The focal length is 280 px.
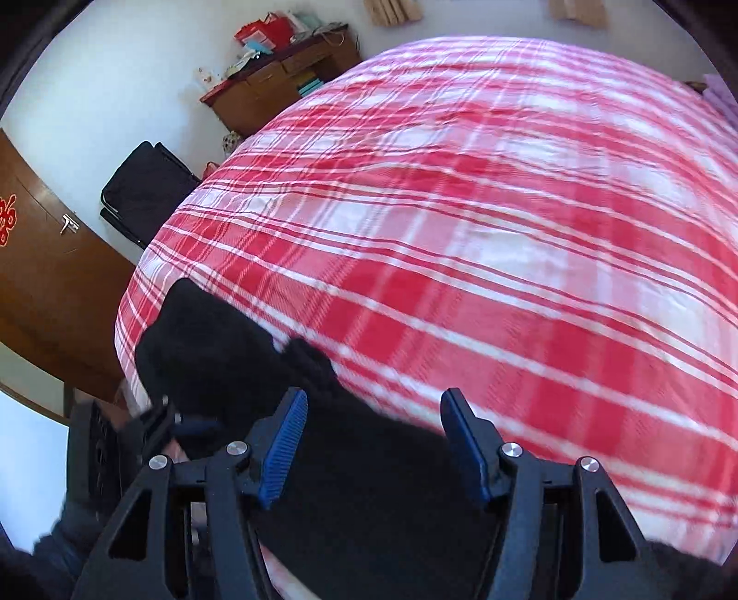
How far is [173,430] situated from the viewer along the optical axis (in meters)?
0.20

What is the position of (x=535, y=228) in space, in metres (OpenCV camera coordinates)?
(0.134, -0.073, 0.197)

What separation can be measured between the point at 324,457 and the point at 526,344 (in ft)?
0.50

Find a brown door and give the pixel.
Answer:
[42,259]

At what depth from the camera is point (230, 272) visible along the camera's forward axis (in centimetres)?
30.2

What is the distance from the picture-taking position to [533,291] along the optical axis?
17.6 centimetres

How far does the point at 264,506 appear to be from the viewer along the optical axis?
0.06m

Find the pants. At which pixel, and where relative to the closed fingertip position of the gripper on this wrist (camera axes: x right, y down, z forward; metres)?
[208,351], offset (-0.160, -0.004, 0.113)

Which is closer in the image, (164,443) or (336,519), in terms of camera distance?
(336,519)

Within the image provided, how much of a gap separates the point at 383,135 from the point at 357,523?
17.12 inches

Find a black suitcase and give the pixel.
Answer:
(143, 189)

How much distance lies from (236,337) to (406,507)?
0.647 ft

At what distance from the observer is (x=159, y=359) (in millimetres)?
259

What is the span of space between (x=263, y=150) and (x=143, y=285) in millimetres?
336

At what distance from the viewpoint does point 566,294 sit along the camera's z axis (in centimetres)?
16.5

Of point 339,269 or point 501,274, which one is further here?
point 339,269

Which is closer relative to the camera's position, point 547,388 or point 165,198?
point 547,388

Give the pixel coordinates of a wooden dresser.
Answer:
(282, 79)

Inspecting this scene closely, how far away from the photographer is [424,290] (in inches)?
8.16

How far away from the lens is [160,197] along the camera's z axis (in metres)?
1.33

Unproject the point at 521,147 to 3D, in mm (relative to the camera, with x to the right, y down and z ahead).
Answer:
(169, -191, 244)
